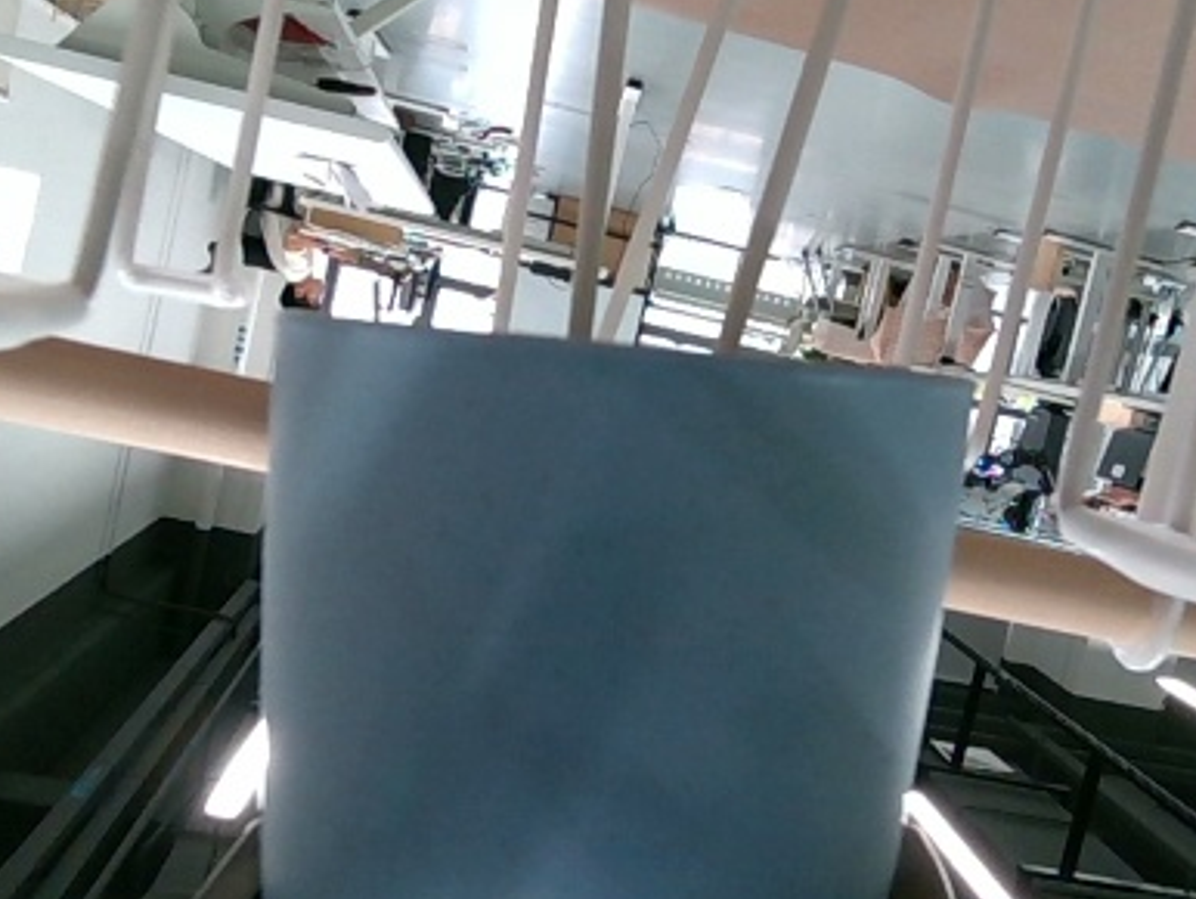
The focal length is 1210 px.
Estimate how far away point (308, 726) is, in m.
0.115
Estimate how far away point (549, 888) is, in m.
0.108
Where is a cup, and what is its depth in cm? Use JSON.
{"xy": [593, 739], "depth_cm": 10.6}
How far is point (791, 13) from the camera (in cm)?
51.4
